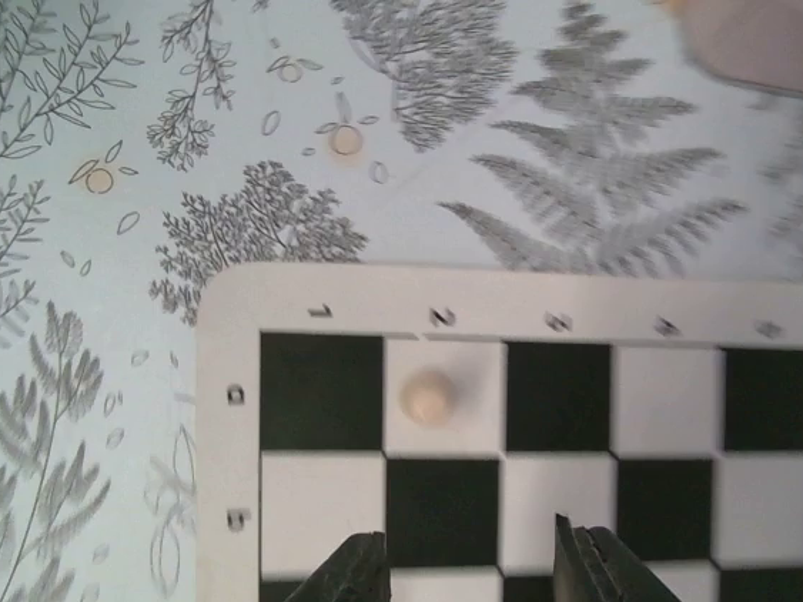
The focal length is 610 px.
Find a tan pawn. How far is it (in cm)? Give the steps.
Pixel: (427, 395)
Opposite edges: (407, 382), (452, 412)
Size in pixels = √((452 − 407)² + (412 − 382)²) = 54 px
Physical size ≈ 1.7 cm
Distance = focal length × physical size ÷ size in pixels = 610 × 1.7 ÷ 54 = 19.2 cm
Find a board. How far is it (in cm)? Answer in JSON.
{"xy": [703, 414], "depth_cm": 20.4}
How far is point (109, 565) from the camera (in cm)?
17.9
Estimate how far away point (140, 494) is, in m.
0.180
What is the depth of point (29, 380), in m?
0.175
